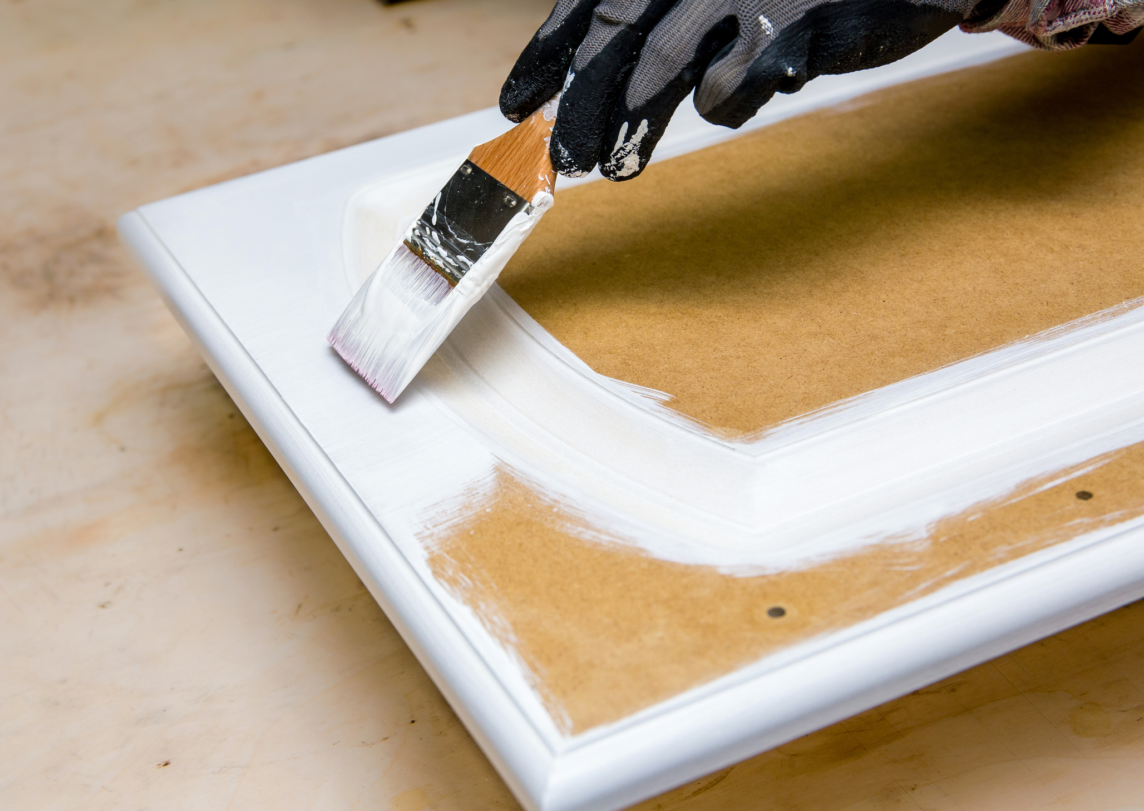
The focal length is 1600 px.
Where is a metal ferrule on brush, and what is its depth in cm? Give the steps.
Position in the image: (463, 221)
Opposite edges: (424, 262), (500, 182)
Size in the image = √((500 − 424)² + (262 − 182)²) = 110 px
True size ≈ 4.0 cm
Depth = focal length × true size / size in the image = 1600 × 4.0 / 110 = 58.2 cm
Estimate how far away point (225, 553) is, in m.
0.671
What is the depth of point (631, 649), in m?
0.492
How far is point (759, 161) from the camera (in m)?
0.725
